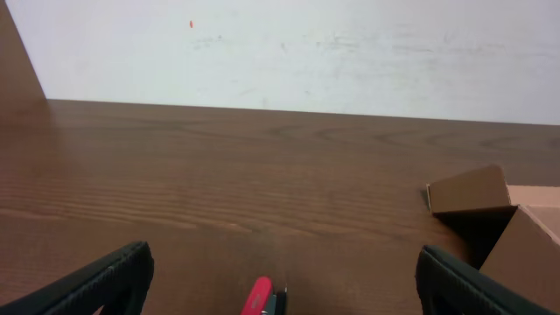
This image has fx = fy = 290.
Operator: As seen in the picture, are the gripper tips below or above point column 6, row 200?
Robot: Below
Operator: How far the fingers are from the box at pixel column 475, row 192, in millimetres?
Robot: About 269mm
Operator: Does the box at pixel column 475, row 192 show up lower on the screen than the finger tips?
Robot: No
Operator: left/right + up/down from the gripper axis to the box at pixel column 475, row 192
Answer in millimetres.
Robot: Right 194mm / down 83mm
